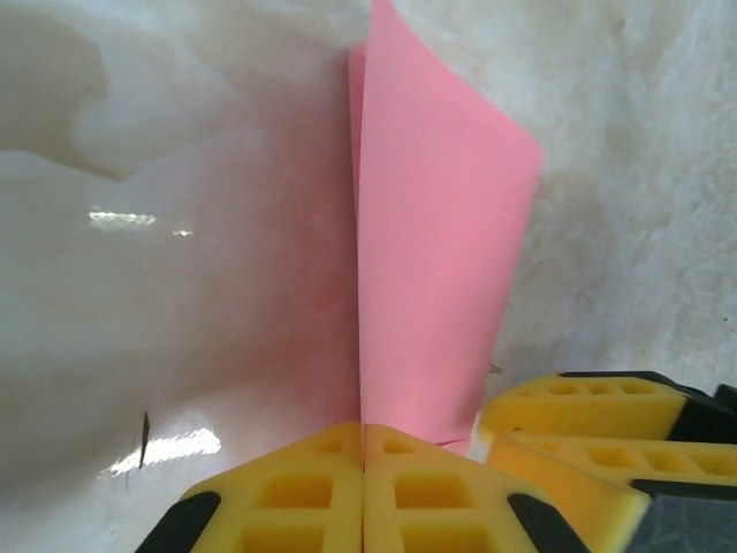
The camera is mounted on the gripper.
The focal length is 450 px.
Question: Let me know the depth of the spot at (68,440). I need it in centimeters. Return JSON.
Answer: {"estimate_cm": 8.9}

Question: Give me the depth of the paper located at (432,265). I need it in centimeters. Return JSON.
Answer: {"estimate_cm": 14.6}

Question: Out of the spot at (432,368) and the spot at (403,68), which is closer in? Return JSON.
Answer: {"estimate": "spot at (403,68)"}

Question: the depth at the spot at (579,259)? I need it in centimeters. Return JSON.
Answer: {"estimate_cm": 20.0}

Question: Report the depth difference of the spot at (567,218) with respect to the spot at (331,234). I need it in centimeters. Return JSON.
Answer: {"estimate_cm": 6.9}

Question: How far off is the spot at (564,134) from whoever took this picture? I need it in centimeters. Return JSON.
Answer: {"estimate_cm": 17.7}

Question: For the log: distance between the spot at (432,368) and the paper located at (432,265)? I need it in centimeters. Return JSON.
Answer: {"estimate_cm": 3.5}

